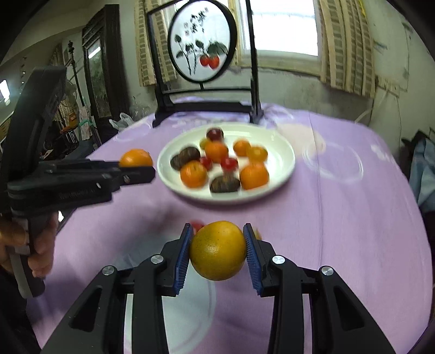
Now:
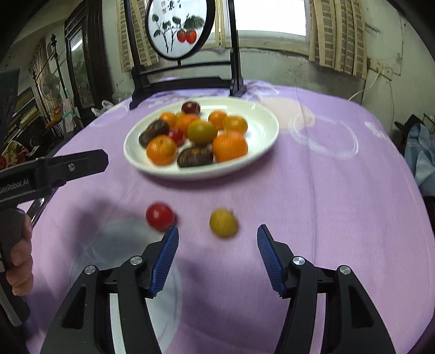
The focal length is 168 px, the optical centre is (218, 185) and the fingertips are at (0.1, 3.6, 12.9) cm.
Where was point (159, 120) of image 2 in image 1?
[191, 147]
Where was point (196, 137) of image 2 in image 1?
[225, 166]
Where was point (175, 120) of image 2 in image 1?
[204, 147]
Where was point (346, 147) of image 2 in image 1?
[352, 173]
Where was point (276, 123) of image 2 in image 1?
[292, 152]
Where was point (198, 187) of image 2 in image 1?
[226, 209]
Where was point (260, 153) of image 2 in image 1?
[280, 182]
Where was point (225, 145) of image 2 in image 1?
[252, 175]
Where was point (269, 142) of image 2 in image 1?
[286, 171]
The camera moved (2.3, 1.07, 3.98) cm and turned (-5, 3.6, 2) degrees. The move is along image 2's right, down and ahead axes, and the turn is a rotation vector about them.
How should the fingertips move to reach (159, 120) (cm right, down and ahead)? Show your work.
In image 1: (191, 147)
Lens distortion: too large to triangulate
Estimated depth ≈ 23.3 cm
Right of the camera ≈ -9.0 cm
Down from the camera ≈ -10.0 cm
Offset = (right, down, depth) − fingertips = (-9.0, -10.0, 23.3) − (0.1, 3.6, 12.9) = (-9.1, -13.6, 10.4) cm
Is that point where the fingertips would close? no
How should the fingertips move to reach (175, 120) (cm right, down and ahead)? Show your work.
In image 1: (204, 147)
Lens distortion: too large to triangulate
Estimated depth ≈ 27.0 cm
Right of the camera ≈ -7.5 cm
Down from the camera ≈ -11.3 cm
Offset = (right, down, depth) − fingertips = (-7.5, -11.3, 27.0) − (0.1, 3.6, 12.9) = (-7.6, -14.9, 14.1) cm
Is that point where the fingertips would close? no
